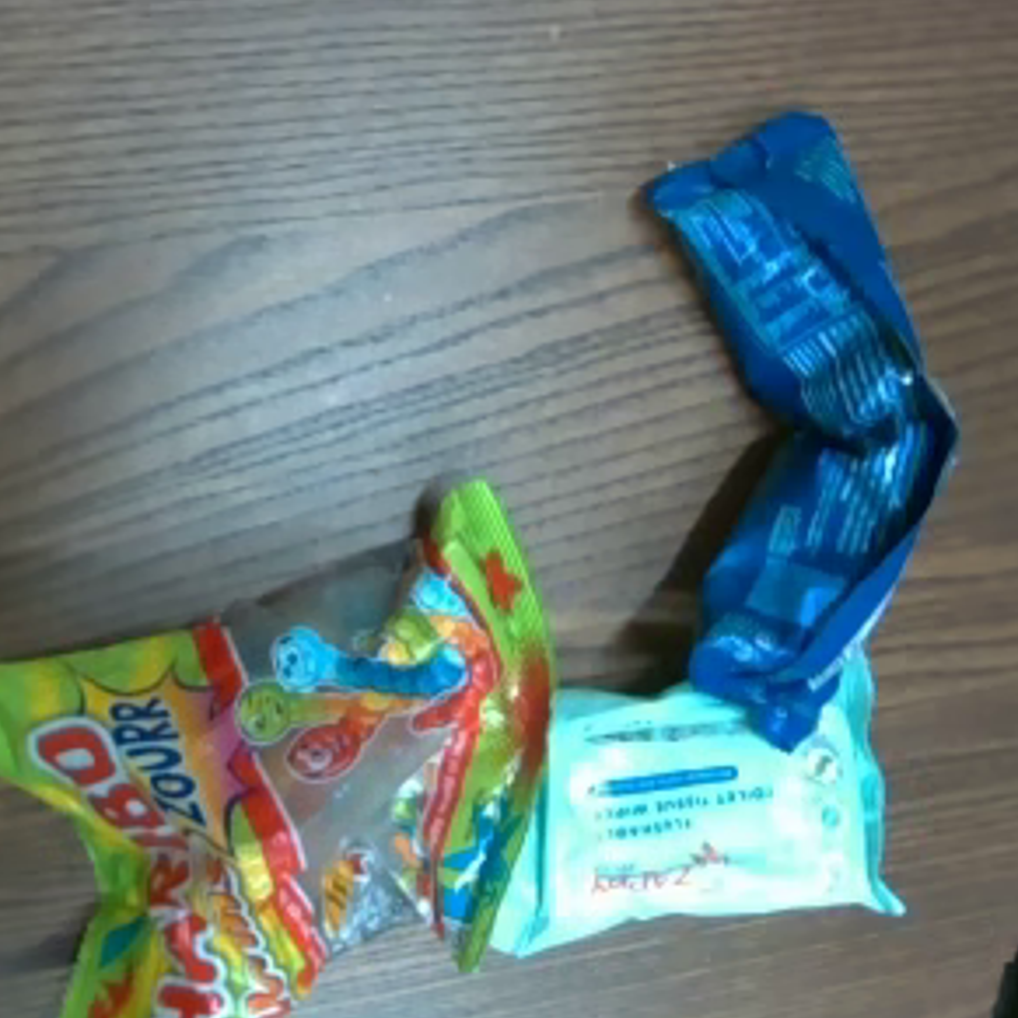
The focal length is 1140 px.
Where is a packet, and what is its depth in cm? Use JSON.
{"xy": [697, 823], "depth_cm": 33.2}
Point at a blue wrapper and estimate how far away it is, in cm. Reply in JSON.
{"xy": [767, 211], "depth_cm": 31.7}
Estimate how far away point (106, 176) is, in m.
0.309
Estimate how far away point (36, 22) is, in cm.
30.1
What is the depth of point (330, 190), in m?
0.321
